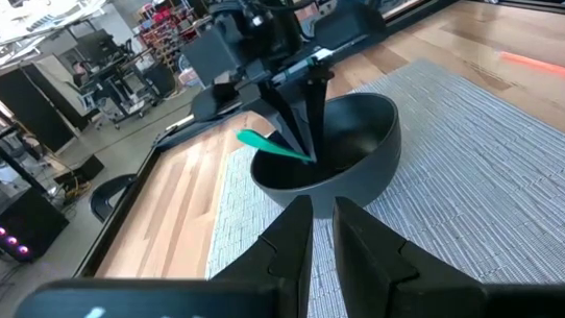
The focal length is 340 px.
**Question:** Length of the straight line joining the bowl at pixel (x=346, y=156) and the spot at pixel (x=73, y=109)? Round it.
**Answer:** ~440 cm

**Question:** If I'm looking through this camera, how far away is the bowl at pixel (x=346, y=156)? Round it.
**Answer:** ~38 cm

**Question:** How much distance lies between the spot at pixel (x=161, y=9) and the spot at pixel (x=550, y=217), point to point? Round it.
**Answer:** ~512 cm

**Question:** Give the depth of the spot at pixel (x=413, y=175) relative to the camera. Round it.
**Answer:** ~33 cm

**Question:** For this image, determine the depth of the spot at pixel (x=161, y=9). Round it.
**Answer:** ~456 cm

